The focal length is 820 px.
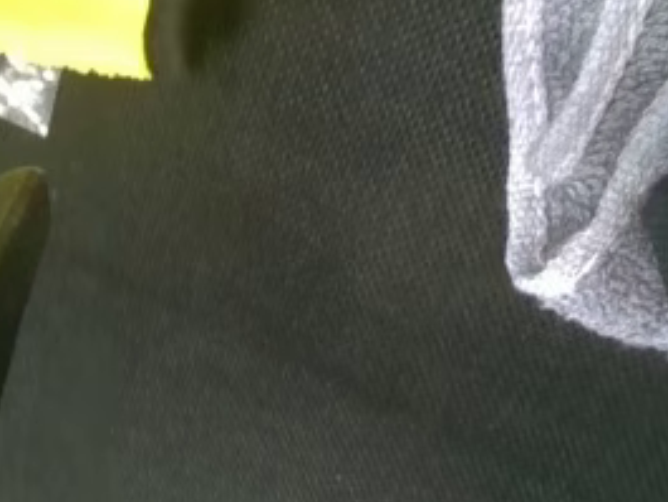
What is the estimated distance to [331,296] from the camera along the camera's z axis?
172 millimetres

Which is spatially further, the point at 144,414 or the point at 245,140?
the point at 144,414

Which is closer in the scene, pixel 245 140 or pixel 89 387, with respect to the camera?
pixel 245 140

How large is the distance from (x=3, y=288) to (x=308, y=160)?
76 millimetres

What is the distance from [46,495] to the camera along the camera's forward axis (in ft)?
0.69

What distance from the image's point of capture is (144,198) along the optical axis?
17.0 centimetres

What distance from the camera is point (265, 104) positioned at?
0.16 meters

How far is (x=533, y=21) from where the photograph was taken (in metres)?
0.12

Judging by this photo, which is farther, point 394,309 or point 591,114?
point 394,309

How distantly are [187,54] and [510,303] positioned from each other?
80 mm

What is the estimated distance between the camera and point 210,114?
16.0 centimetres

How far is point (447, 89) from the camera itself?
0.15 meters

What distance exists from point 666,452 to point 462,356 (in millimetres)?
46

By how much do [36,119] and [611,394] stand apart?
0.431 ft

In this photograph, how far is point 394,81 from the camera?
15.2cm

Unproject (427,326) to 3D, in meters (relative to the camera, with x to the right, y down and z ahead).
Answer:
(0.019, 0.016, 0.172)

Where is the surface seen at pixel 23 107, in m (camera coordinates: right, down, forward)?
(-0.065, -0.030, 0.166)

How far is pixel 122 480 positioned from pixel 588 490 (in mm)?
111

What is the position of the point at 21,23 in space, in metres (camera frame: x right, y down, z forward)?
(-0.058, -0.042, 0.147)

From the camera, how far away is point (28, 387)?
19.7 cm

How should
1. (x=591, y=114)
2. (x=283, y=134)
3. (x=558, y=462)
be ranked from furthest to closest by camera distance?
(x=558, y=462) → (x=283, y=134) → (x=591, y=114)

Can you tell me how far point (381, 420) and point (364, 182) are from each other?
0.183ft

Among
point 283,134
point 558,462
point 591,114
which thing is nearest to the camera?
point 591,114
